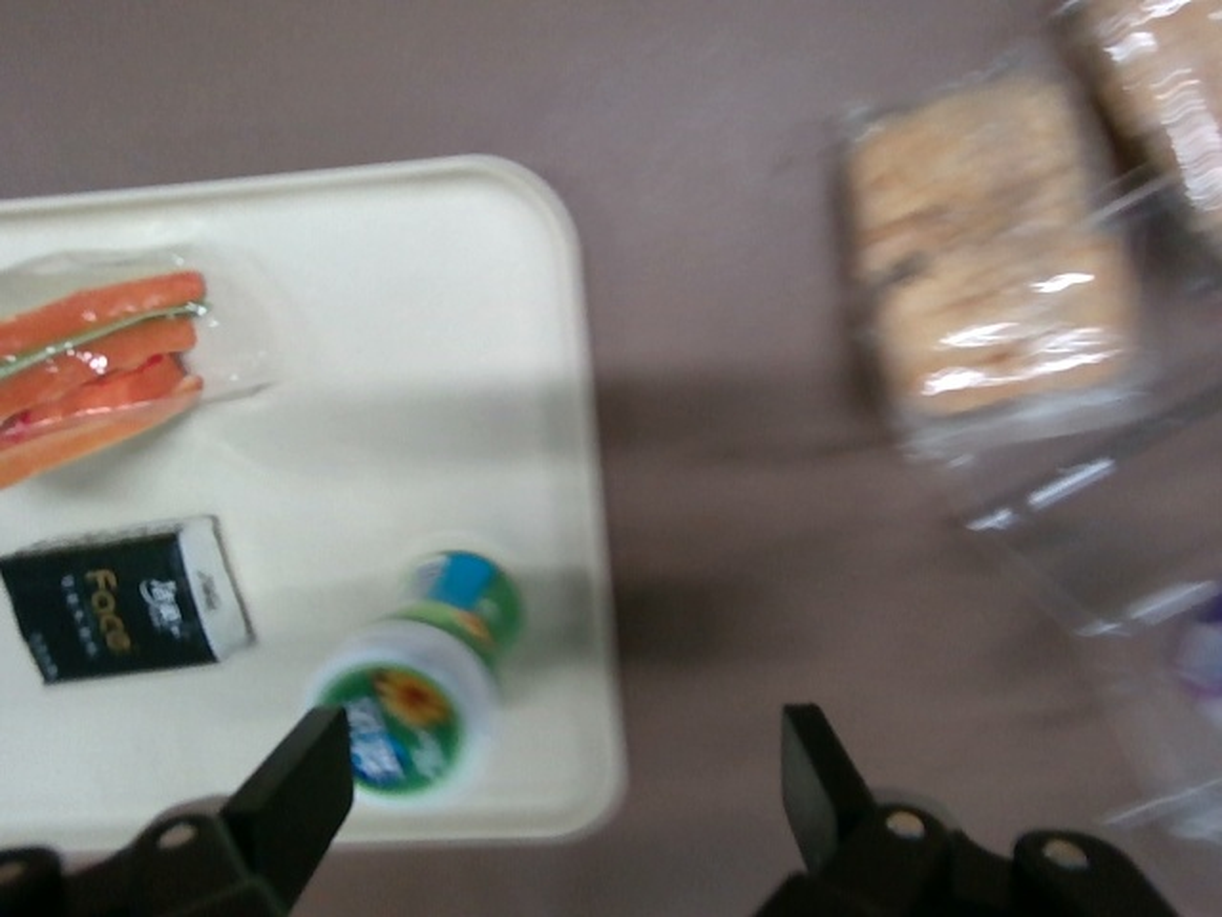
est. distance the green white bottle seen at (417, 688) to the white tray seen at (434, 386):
121 millimetres
